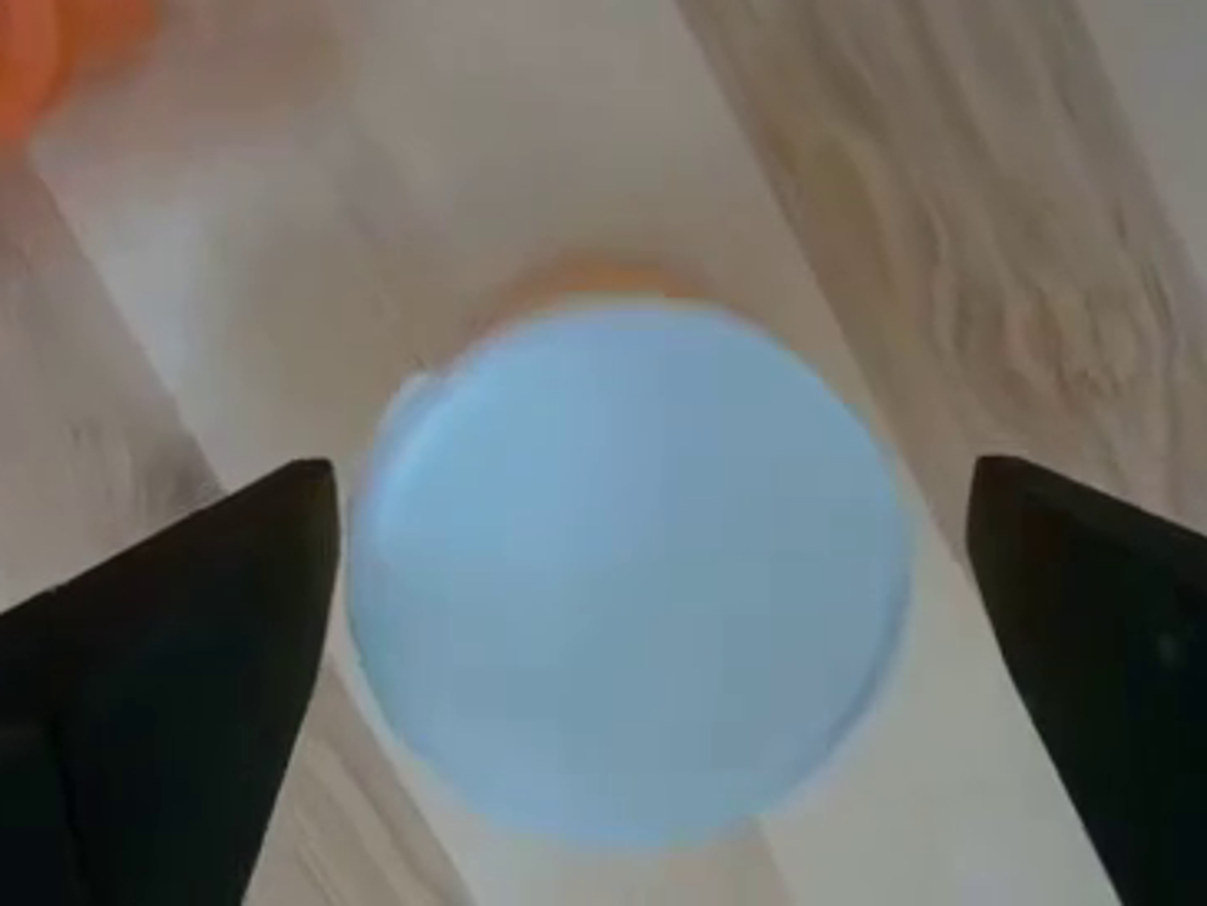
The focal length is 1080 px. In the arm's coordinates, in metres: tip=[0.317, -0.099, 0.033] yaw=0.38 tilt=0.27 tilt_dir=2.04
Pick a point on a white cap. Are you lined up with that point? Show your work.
White cap: pixel (626, 557)
Going straight down, the gripper lands at: (666, 507)
Gap right in the image: about -0.004 m
Gap up in the image: about 0.003 m
Image right, in the arm's axes = (cos(yaw), sin(yaw)) = (cos(0.38), sin(0.38)) = (0.929, 0.371)
Image up, in the arm's axes = (-sin(yaw), cos(yaw)) = (-0.371, 0.929)
Move = gap right * image right + gap up * image up = -0.004 * (0.929, 0.371) + 0.003 * (-0.371, 0.929) = (-0.005, 0.001) m
New position = tip + move = (0.317, -0.099) + (-0.005, 0.001) = (0.312, -0.098) m
Distance to move = sqrt((-0.005)^2 + 0.001^2) = 0.005 m
Lined up (within 0.02 m)? 0.005 < 0.02, so yes
